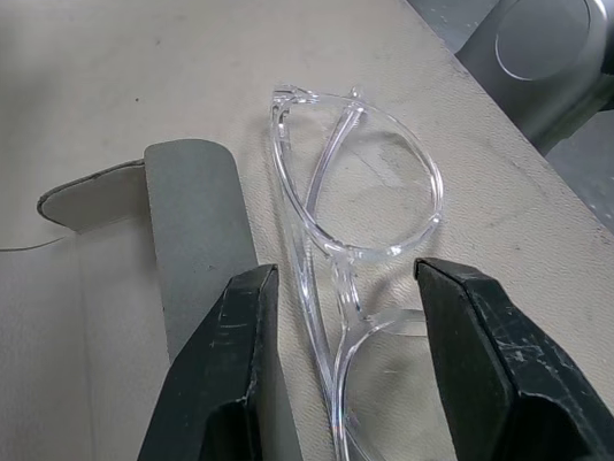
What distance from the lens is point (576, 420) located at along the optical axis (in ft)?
0.195

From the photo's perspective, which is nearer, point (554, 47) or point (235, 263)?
point (235, 263)

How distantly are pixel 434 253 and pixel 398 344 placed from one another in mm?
31

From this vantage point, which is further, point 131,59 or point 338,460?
point 131,59

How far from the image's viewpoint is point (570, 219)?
0.141m

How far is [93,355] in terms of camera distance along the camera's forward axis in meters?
0.137

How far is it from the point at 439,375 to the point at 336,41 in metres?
0.134

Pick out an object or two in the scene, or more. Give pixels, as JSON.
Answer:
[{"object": "glasses", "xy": [351, 229]}]

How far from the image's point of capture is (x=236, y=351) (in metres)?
0.069

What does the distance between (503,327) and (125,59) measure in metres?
0.185

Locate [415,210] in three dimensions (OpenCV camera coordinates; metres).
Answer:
(0.036, -0.007, 0.151)

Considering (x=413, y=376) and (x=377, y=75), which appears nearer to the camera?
(x=413, y=376)

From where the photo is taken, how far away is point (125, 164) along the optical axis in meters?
0.139

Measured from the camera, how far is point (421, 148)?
0.157 m

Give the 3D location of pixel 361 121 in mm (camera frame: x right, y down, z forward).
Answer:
(20, -40, 165)

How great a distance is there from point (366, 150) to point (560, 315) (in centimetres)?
8.0

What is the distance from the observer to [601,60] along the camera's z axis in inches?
9.52

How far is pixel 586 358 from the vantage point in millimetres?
127
